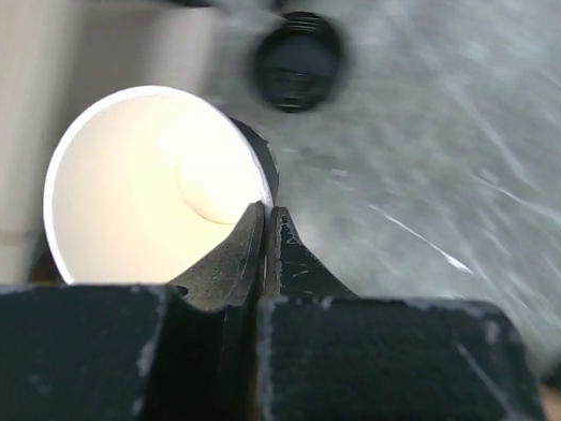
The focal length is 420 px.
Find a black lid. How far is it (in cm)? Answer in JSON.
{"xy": [300, 58], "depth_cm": 41.0}
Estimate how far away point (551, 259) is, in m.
0.378
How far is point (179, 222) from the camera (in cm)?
20.6
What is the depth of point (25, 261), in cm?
24.8
